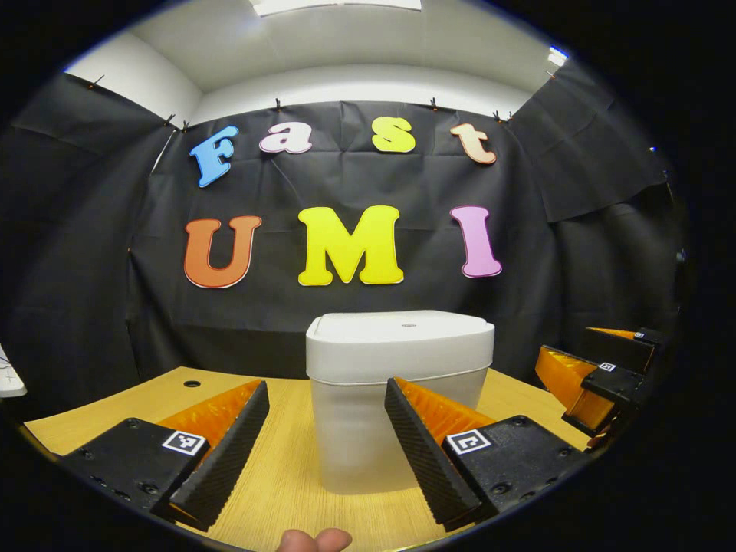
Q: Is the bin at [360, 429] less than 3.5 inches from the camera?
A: nope
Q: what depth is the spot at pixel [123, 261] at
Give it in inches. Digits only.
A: 21.5
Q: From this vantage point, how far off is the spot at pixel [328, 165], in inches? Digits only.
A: 32.1
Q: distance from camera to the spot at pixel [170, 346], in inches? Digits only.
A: 24.7
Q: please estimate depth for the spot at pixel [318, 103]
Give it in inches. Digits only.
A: 33.7
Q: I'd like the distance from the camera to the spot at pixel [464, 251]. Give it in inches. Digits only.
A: 31.3
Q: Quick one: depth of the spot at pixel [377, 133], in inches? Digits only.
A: 34.0
